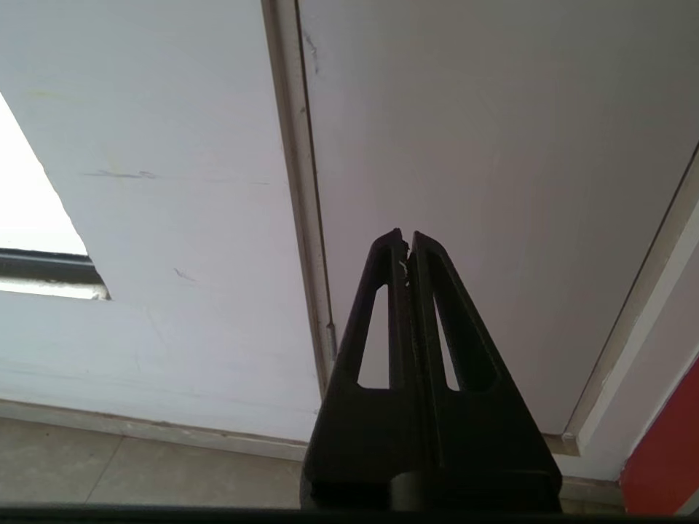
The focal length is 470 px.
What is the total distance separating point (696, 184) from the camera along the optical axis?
0.616 metres

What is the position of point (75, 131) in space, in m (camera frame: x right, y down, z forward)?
(-0.400, -0.191, 0.713)

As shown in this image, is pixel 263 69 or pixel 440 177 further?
pixel 440 177

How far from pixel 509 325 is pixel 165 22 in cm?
69.9

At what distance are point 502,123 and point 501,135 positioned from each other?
16mm

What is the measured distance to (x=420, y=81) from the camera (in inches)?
23.54

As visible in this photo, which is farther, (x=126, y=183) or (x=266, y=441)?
(x=266, y=441)

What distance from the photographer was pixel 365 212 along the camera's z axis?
0.744 metres

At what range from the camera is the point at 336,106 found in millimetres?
643

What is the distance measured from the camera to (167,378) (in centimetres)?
112.0

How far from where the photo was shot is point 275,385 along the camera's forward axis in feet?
3.462

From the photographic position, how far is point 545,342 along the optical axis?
0.858 meters

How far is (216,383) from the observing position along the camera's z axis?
109.4 centimetres

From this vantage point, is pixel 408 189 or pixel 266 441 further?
pixel 266 441

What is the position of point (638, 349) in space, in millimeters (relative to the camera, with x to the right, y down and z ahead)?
(486, 148, 784)

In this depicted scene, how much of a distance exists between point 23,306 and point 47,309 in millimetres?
57

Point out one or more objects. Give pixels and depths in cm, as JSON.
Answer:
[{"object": "tiled floor", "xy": [44, 466], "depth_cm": 128.2}]

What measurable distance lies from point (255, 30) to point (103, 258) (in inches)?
20.98
